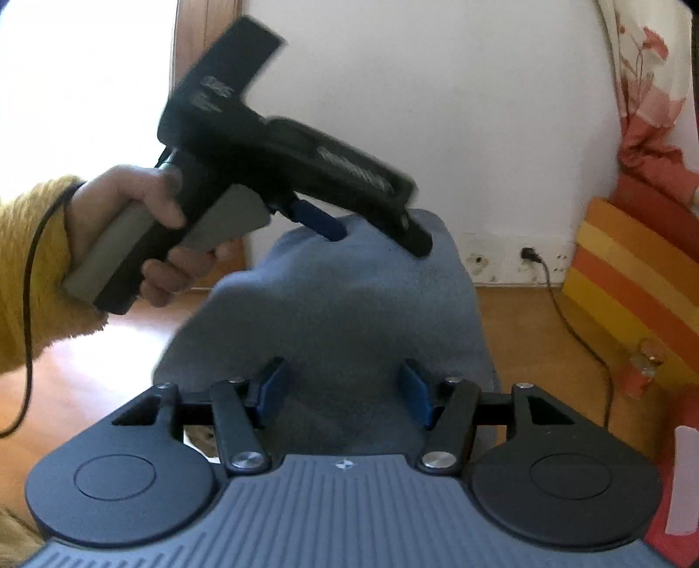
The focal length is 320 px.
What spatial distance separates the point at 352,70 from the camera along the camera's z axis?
34.6 cm

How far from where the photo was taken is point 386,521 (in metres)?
0.039

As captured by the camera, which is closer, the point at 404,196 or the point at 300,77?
the point at 404,196

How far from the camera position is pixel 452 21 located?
30.9 cm

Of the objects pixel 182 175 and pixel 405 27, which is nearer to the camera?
pixel 182 175

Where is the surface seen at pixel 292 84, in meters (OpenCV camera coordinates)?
(-0.063, -0.255, 0.349)

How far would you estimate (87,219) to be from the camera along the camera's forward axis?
123mm

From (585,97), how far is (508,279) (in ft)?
1.129

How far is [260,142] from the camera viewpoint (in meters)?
0.114

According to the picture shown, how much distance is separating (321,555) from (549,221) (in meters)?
0.537

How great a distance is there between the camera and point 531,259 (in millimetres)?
457

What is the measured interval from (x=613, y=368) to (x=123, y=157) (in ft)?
2.736

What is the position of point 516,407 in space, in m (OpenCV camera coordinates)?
(0.044, 0.031, 0.069)

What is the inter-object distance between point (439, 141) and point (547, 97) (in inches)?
7.98

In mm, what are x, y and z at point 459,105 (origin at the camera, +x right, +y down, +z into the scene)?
(159, -245, 368)

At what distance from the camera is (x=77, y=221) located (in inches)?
4.75

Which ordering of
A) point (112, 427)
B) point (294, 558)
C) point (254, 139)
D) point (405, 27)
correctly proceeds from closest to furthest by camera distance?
point (294, 558) → point (112, 427) → point (254, 139) → point (405, 27)

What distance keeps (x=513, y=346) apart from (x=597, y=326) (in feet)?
0.626

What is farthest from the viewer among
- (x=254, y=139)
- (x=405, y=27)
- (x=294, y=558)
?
(x=405, y=27)

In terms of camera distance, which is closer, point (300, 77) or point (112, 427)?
point (112, 427)

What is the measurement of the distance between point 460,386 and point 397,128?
383 millimetres

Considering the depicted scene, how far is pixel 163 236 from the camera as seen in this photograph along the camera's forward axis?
143 mm

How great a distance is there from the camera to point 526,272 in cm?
46.8
